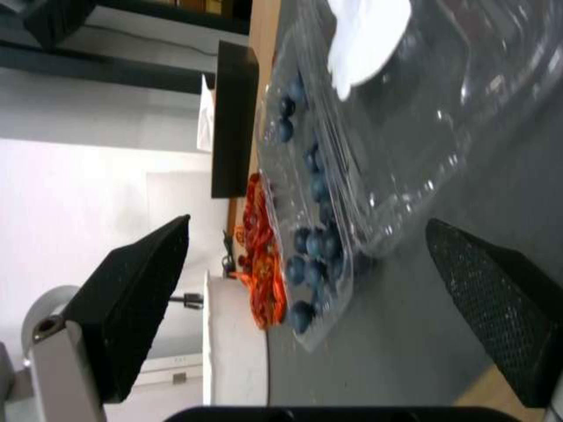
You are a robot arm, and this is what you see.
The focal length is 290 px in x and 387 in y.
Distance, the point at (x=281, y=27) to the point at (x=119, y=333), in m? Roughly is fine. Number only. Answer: 0.38
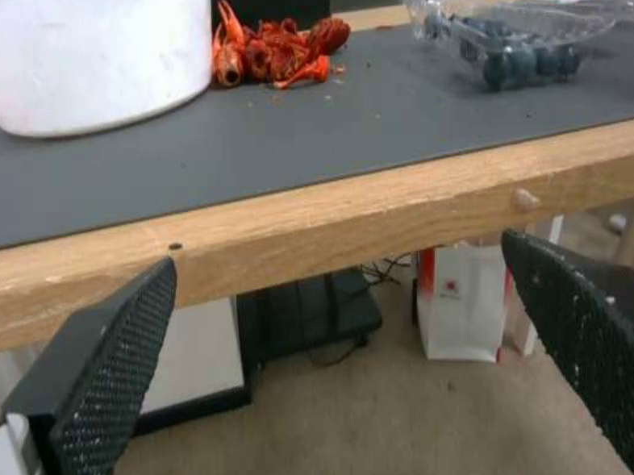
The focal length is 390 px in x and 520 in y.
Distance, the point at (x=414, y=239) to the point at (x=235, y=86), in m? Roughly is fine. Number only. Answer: 0.24
